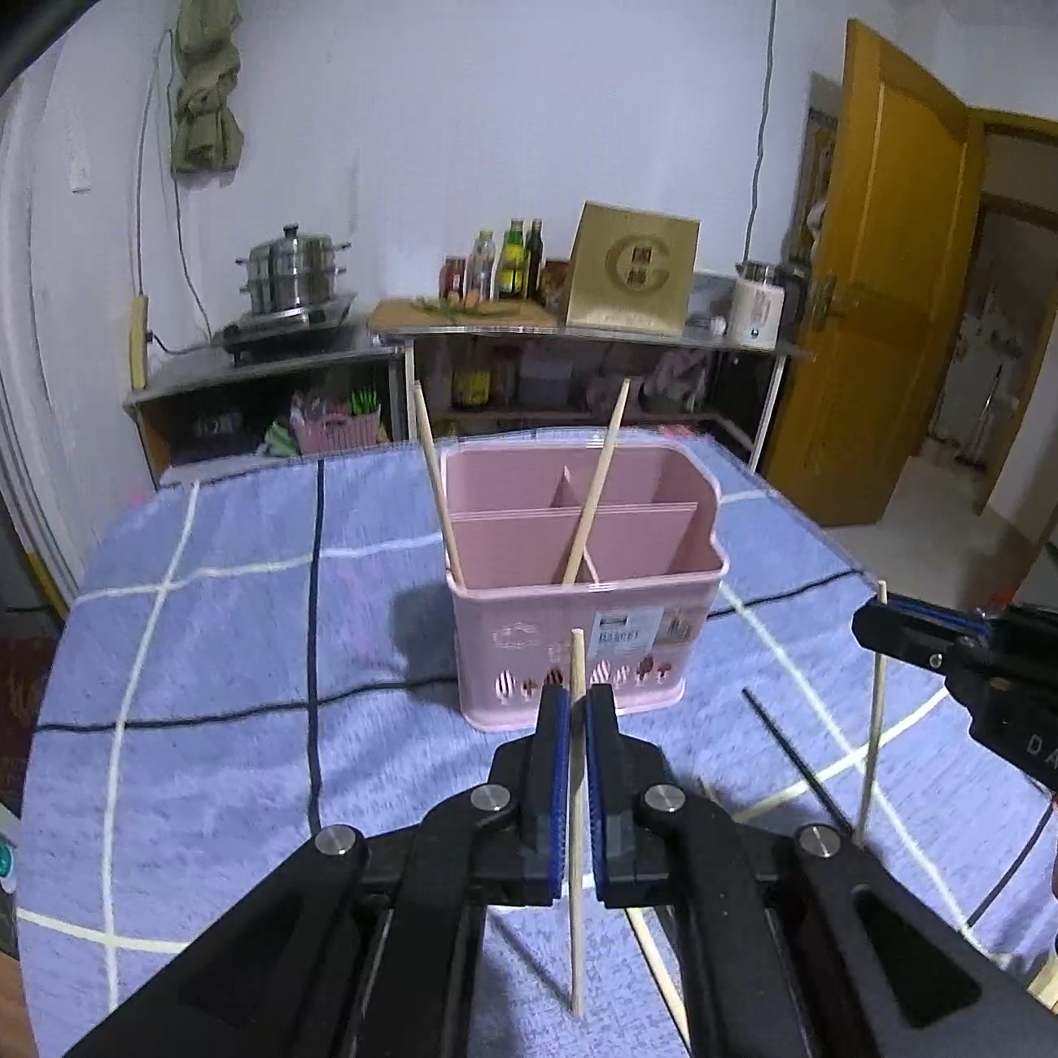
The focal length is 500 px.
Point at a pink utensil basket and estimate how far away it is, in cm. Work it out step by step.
Pixel: (497, 622)
Endpoints: (450, 588), (725, 573)
Size in pixels = √((725 − 450)² + (588 − 573)²) = 275 px
Actual size ≈ 14.0 cm
Distance = focal length × actual size / size in pixels = 500 × 14.0 / 275 = 25.5 cm
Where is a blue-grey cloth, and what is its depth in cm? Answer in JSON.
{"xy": [190, 718], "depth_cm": 25.0}
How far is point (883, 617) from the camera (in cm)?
15.8
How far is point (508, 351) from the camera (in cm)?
137.9
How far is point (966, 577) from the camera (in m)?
1.778
